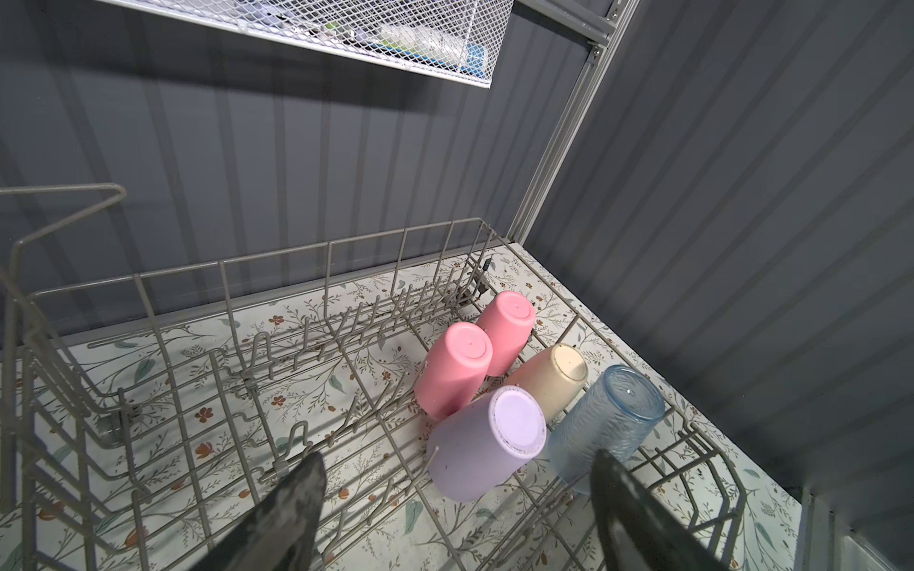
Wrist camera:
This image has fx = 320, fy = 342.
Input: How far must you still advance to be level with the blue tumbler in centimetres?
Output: 17.4 centimeters
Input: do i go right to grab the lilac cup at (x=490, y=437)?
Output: yes
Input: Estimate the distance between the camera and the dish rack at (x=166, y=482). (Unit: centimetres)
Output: 31.6 centimeters
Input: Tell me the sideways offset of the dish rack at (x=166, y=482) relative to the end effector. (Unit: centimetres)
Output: 28.5 centimeters to the left
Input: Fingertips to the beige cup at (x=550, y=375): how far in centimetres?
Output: 31.2 centimeters
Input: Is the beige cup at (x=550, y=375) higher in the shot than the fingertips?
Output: yes
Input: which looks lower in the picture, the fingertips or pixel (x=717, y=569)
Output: pixel (x=717, y=569)
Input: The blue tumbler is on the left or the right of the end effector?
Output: right
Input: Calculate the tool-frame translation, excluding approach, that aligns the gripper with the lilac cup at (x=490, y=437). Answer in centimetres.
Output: 3.1 centimeters to the right / 14.4 centimeters down
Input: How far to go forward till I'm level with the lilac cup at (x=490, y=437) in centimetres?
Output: 13.0 centimeters
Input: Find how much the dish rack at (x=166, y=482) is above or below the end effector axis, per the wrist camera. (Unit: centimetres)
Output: 21.6 centimeters down
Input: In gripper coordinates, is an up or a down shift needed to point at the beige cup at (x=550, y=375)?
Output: down
